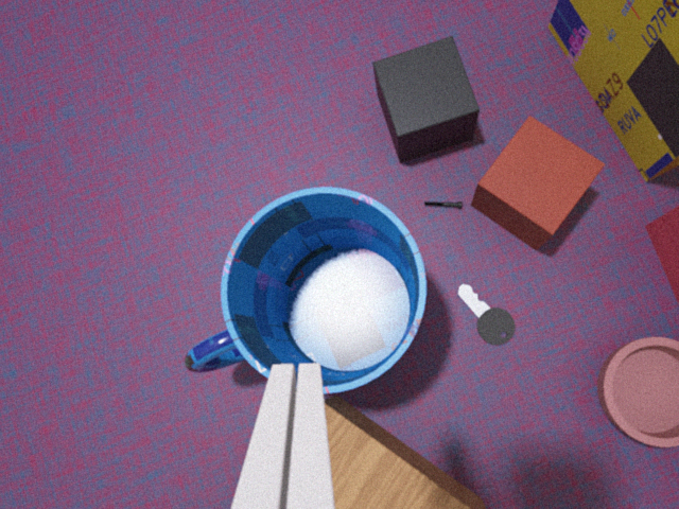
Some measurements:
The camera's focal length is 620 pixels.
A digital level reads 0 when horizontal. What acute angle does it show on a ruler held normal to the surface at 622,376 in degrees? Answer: 90
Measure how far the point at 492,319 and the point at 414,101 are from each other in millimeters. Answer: 138
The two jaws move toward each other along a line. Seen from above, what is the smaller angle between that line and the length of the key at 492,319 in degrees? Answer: 44
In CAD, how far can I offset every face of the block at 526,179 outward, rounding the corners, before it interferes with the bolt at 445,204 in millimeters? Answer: 5
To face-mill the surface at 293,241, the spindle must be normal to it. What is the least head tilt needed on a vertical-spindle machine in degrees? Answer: 87
